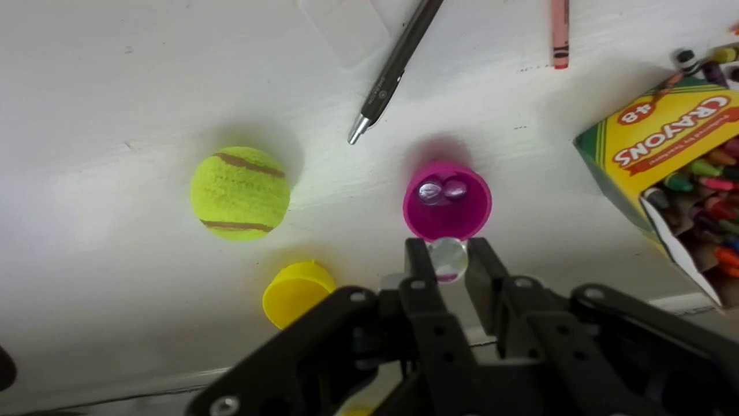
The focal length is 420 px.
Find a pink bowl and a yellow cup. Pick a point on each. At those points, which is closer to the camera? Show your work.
Pink bowl: pixel (444, 218), depth ≈ 30.7 cm
Yellow cup: pixel (295, 294), depth ≈ 35.0 cm
Compare the depths: 30.7 < 35.0
Answer: pink bowl
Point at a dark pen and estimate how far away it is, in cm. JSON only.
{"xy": [394, 71], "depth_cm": 26.6}
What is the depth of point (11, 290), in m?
0.37
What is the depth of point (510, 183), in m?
0.31
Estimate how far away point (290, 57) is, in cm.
27.2
